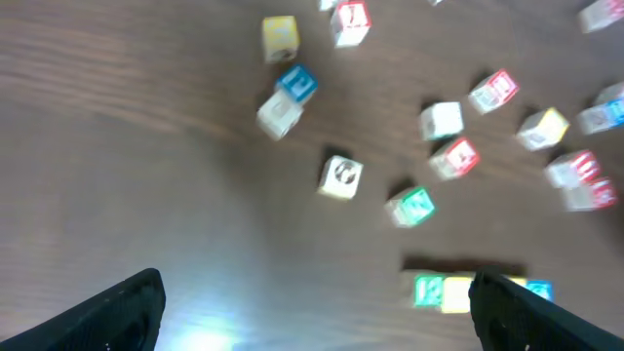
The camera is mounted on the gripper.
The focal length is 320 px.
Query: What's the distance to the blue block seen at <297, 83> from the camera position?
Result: 29.8 cm.
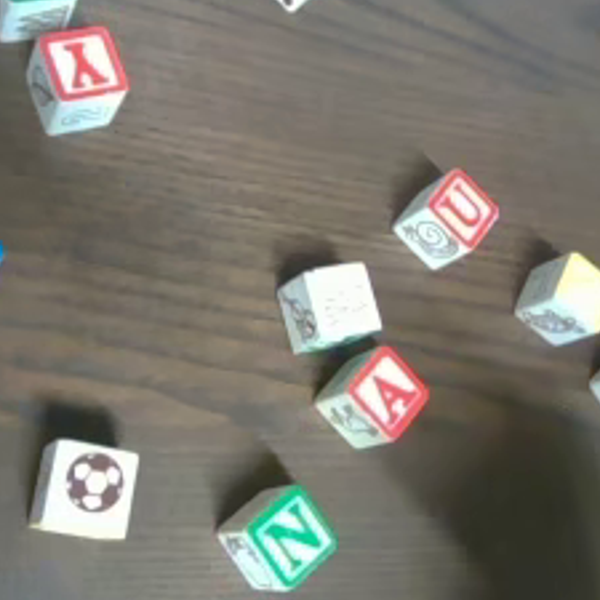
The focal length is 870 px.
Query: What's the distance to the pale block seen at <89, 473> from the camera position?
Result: 30.5 cm.
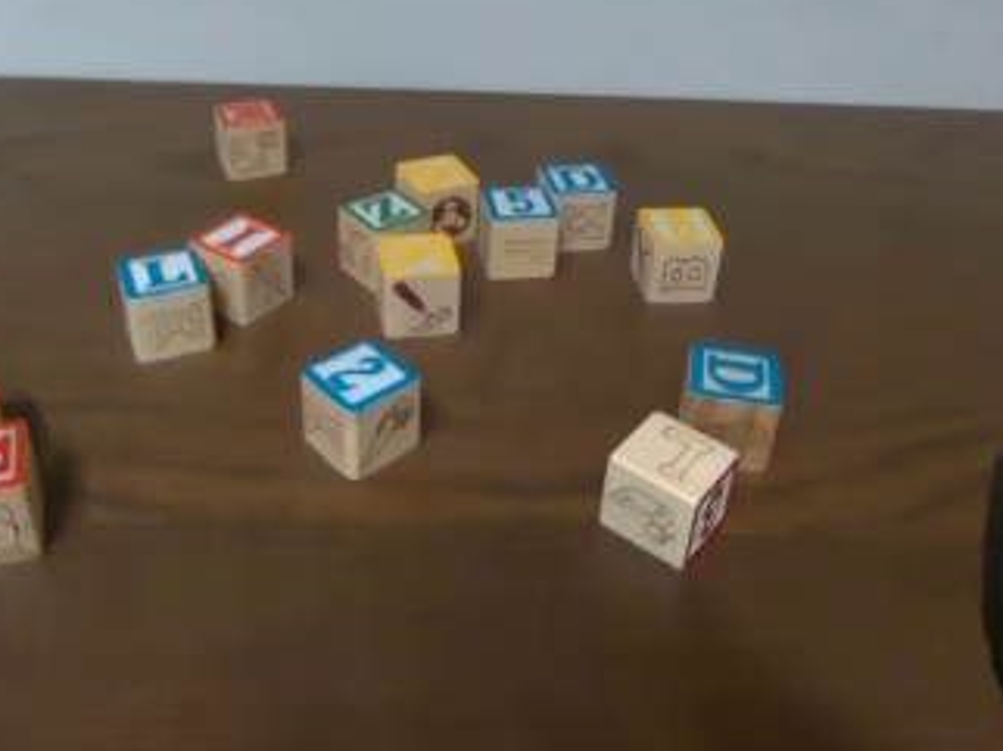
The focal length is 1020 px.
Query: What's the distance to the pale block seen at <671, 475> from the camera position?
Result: 30.6 cm.
